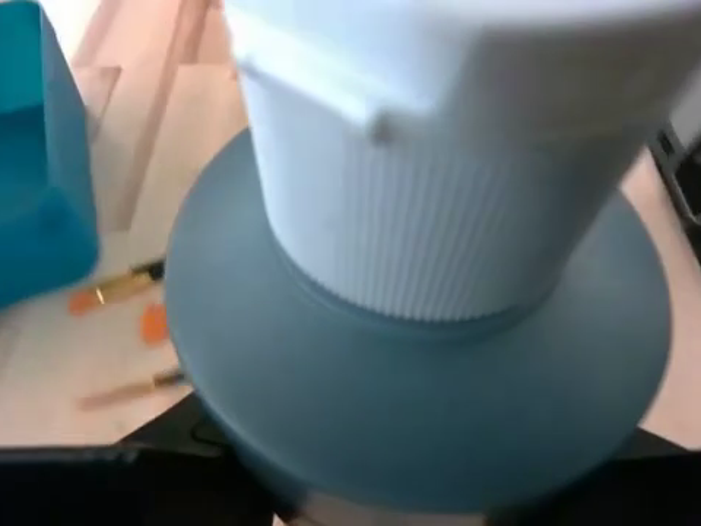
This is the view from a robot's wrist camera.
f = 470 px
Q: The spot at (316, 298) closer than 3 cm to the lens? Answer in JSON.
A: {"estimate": false}
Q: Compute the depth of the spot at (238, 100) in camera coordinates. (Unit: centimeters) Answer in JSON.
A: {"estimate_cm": 33.5}
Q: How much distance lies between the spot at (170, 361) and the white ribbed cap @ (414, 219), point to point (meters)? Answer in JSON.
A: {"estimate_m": 0.216}
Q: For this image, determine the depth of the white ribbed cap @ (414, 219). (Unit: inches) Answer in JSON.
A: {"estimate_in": 1.8}
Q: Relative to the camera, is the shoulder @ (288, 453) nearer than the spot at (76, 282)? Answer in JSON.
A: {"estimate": true}
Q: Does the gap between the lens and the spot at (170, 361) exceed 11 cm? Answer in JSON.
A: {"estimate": true}
